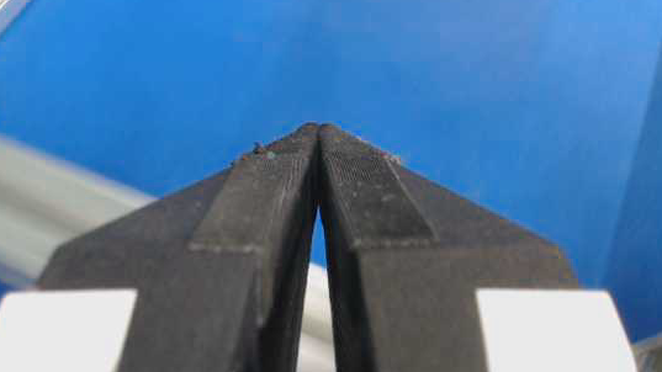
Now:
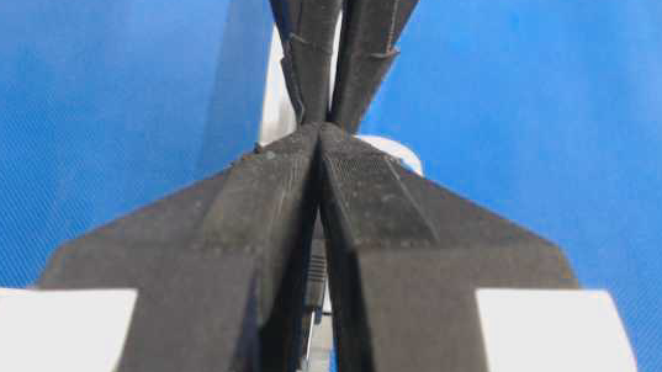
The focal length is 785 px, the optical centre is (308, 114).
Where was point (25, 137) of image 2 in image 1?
[428, 135]
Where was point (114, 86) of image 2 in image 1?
[528, 101]
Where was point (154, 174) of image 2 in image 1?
[567, 220]
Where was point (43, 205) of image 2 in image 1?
hidden
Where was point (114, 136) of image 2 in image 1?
[524, 160]
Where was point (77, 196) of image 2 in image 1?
hidden
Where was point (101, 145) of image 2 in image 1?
[510, 168]
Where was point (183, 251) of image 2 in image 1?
on the gripper
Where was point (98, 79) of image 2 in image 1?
[511, 88]
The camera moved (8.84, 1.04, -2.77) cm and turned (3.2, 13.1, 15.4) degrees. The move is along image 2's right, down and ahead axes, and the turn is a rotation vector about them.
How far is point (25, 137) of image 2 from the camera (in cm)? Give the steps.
Same point in image 1: (428, 135)
Lens distortion: small
Without the rotation = (428, 135) rotated by (-3.2, -13.1, -15.4) degrees = (257, 170)
Shift in x = 257 - 25 = 232 px
Pixels from centre = 257 - 308 = -51 px
Depth = (focal length * move right - pixels from centre * move ahead) / shift = (785 * 8.84 - (-51) * (-2.77)) / 232 = (6939.4 - 141.27) / 232 = 6798.13 / 232 = 29.3 cm
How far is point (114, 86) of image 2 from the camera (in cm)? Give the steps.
Same point in image 1: (528, 101)
Lens distortion: small
Without the rotation = (528, 101) rotated by (-3.2, -13.1, -15.4) degrees = (340, 112)
Shift in x = 340 - 114 = 226 px
Pixels from centre = 340 - 308 = 32 px
Depth = (focal length * move right - pixels from centre * move ahead) / shift = (785 * 8.84 - 32 * (-2.77)) / 226 = (6939.4 - (-88.64)) / 226 = 7028.04 / 226 = 31.1 cm
